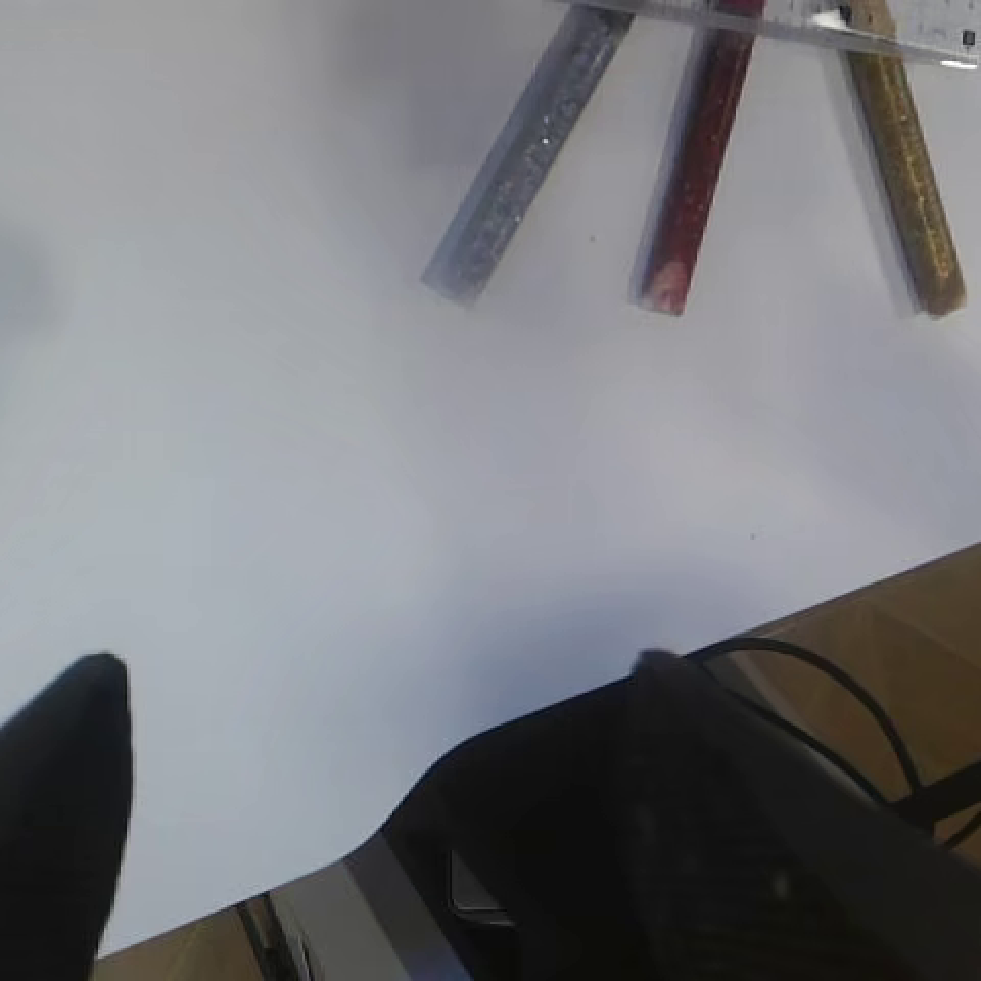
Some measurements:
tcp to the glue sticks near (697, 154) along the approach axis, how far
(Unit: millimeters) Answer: 243 millimeters
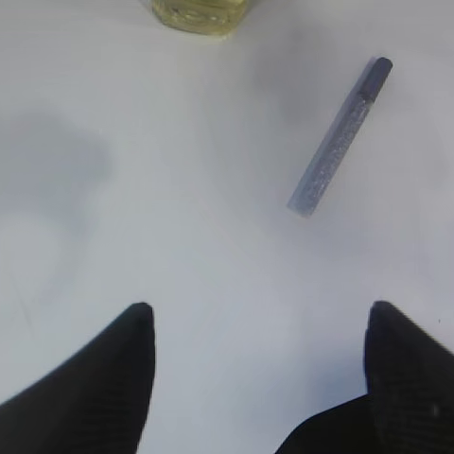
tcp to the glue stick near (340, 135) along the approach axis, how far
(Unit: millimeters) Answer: 235 millimeters
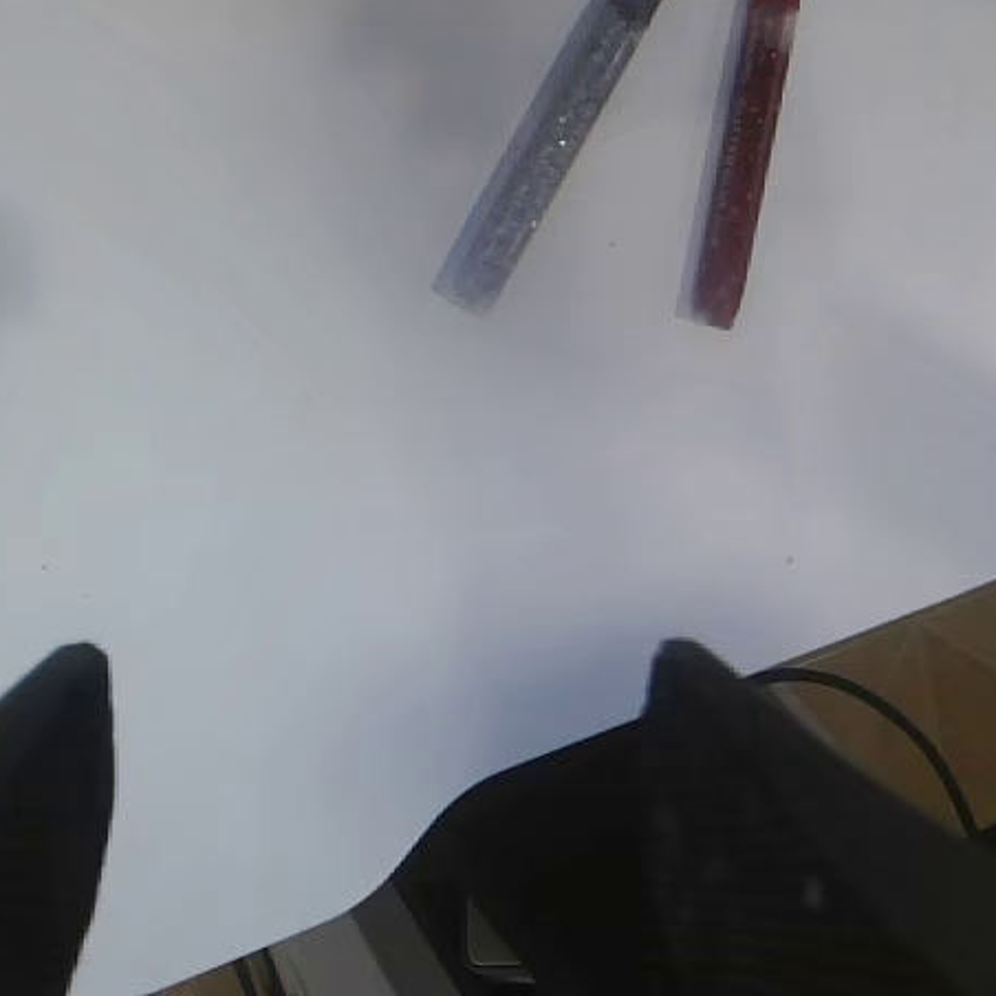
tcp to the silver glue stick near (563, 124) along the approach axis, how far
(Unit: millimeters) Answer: 231 millimeters
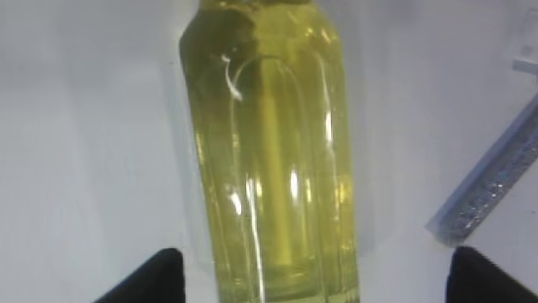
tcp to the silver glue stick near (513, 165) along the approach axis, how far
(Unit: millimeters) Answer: 124 millimeters
